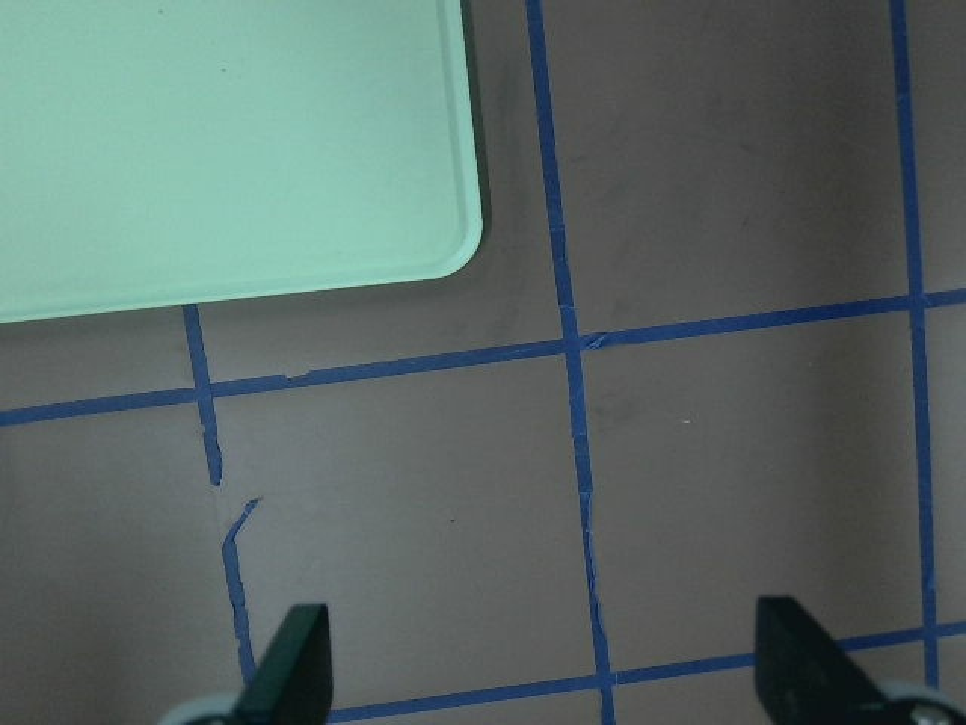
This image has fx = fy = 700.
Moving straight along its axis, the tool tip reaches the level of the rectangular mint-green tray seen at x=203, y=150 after 0.293 meters.
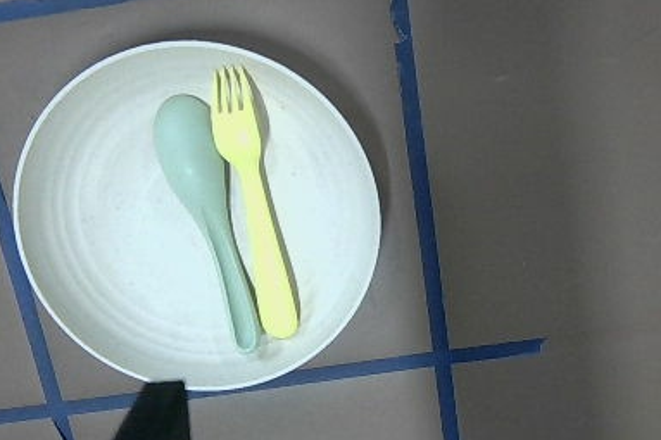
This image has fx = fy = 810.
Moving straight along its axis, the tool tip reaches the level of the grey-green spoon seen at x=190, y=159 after 0.280 meters.
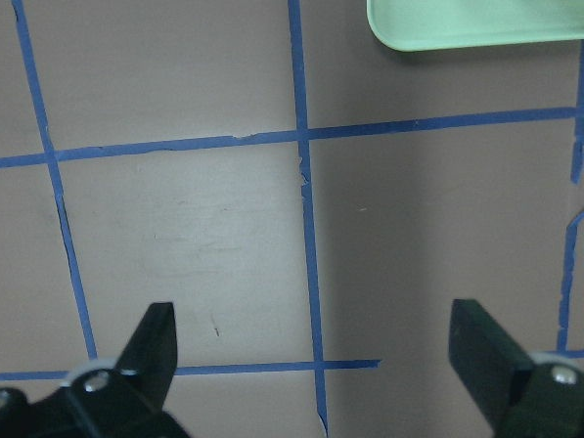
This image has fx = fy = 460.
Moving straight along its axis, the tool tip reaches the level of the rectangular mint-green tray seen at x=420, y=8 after 0.257 meters.
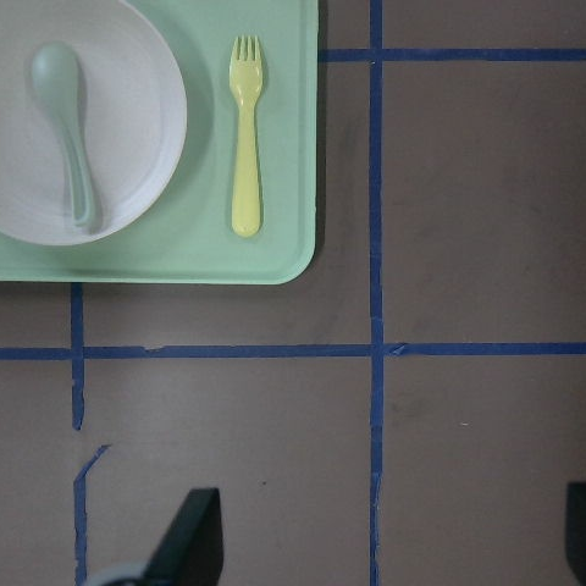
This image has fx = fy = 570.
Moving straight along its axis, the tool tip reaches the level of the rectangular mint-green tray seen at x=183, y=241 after 0.304 meters.
